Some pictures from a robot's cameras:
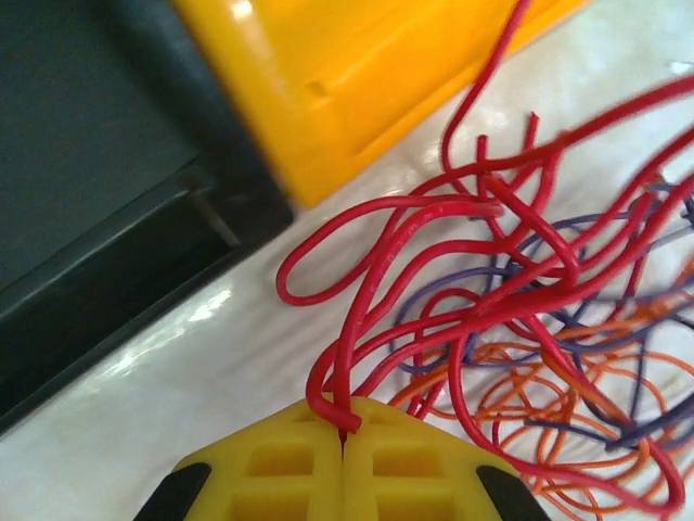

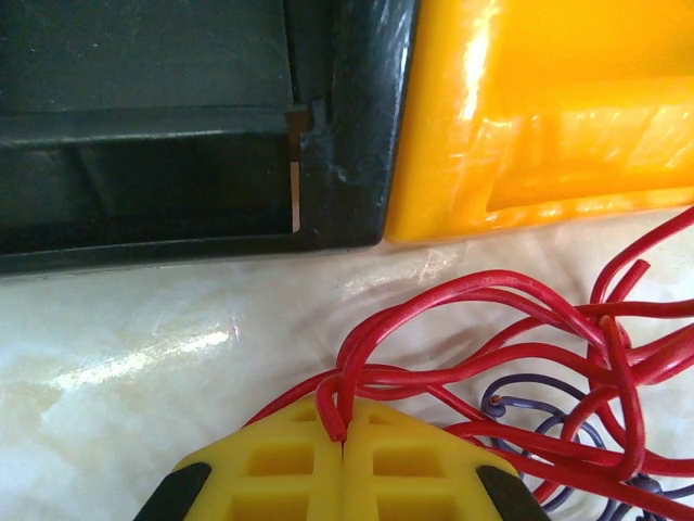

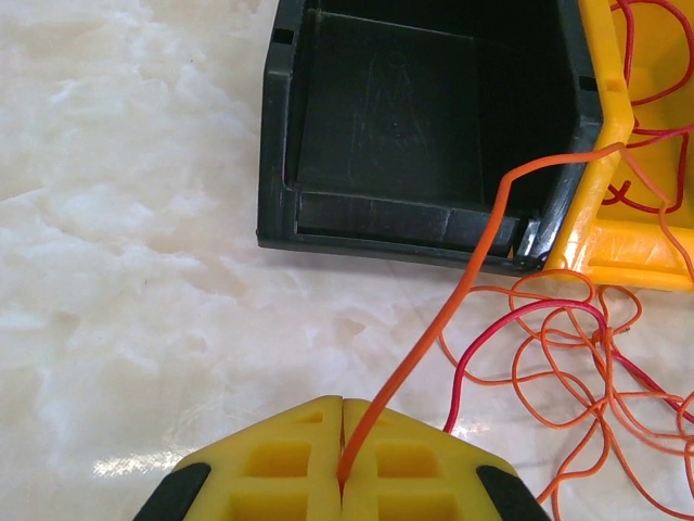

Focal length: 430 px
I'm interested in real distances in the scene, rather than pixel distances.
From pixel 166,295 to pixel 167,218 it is 0.038 meters.
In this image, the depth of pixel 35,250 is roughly 0.188 meters.
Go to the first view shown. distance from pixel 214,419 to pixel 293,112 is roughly 0.093 meters
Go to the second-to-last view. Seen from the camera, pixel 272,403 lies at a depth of 0.100 meters.
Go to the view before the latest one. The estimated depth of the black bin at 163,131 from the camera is 0.059 meters.
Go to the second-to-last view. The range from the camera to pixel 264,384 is 0.101 meters.
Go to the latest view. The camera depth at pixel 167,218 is 0.201 meters.
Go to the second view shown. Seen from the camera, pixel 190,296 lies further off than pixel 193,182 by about 0.036 meters.
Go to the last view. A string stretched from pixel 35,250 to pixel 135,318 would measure 0.056 meters.
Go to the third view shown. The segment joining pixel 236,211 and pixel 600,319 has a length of 0.172 meters.
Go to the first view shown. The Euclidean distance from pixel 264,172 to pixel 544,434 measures 0.127 meters.
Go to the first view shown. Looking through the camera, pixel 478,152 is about 0.131 meters away.
